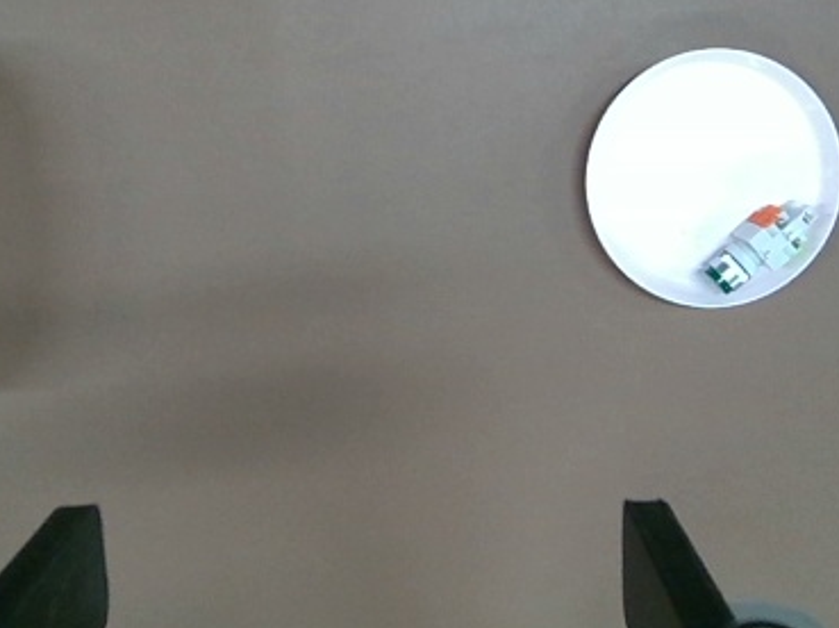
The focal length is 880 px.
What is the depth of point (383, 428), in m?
0.658
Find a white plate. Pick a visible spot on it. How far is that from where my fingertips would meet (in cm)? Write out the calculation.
Where the fingertips would meet: pixel (363, 519), depth ≈ 16.4 cm
White plate: pixel (717, 133), depth ≈ 63.2 cm
Ahead = object depth - fingertip depth = 63.2 - 16.4 = 46.8 cm
Right of the fingertips ≈ 22.3 cm
Down from the fingertips ≈ -10.7 cm
Distance = √(ahead² + right² + down²) = √(46.8² + 22.3² + (-10.7)²) = 52.9 cm
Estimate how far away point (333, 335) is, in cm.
65.1
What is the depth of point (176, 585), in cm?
66.9
